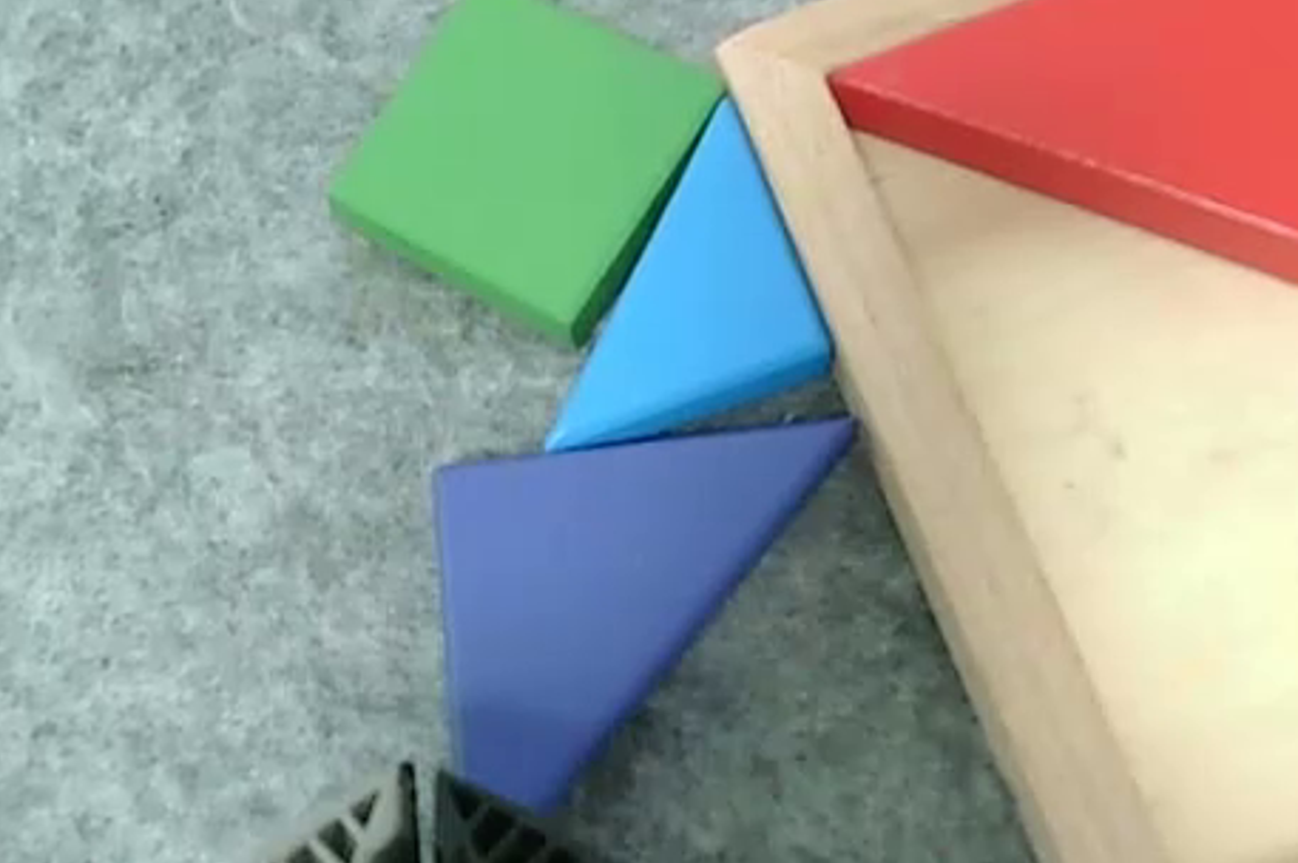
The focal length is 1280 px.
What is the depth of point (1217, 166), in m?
0.139
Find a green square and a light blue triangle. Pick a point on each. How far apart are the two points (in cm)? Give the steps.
Green square: pixel (526, 143), depth ≈ 15.1 cm
Light blue triangle: pixel (711, 290), depth ≈ 14.4 cm
Difference across the image ≈ 2.8 cm
Depth difference = 15.1 - 14.4 = 0.7 cm
Total distance = sqrt(difference across the image^2 + depth difference^2) = sqrt(2.8^2 + 0.7^2) = 2.9 cm
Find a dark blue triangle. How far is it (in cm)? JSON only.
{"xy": [580, 600], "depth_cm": 13.8}
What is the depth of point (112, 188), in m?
0.168
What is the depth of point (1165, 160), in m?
0.140
